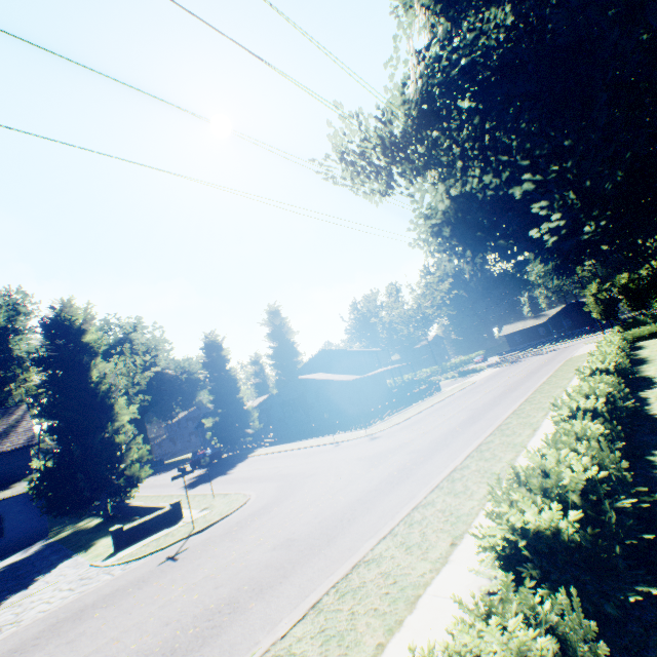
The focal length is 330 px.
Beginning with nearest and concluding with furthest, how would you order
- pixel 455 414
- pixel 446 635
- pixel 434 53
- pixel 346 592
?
pixel 446 635 < pixel 346 592 < pixel 434 53 < pixel 455 414

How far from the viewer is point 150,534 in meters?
14.9

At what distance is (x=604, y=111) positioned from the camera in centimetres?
692

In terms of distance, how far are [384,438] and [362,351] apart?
91.6ft

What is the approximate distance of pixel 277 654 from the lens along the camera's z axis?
5266 millimetres

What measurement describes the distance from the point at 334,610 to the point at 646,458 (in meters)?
8.25

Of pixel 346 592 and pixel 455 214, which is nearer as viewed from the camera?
pixel 346 592

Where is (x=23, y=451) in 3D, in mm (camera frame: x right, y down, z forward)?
(-25392, 10200, 27312)

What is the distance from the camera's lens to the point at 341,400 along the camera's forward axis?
124 ft

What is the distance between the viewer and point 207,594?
805 centimetres

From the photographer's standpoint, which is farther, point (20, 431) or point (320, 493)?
point (20, 431)

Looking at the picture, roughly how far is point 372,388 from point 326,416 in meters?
22.4

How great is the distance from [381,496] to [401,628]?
244 inches

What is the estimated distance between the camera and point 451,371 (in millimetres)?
71625

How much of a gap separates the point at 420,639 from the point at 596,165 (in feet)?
34.0

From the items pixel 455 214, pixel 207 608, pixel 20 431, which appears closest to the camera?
pixel 207 608

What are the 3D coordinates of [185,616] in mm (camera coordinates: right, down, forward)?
(-3230, 6495, 7410)

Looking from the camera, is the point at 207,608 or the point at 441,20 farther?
the point at 441,20

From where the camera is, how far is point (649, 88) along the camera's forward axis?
22.3ft

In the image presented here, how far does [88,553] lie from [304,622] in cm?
1523

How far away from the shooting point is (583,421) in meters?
8.90

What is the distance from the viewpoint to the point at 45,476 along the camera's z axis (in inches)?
786

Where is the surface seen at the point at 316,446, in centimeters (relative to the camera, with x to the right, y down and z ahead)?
(-95, 944, 2638)
